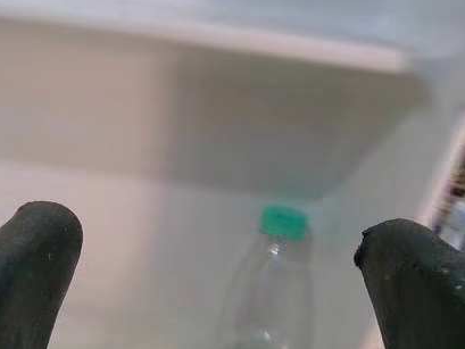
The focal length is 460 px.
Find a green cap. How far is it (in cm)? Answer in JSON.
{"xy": [284, 222], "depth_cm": 29.0}
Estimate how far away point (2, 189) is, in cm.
31.2
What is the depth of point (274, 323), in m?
0.308
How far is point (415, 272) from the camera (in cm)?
8.0
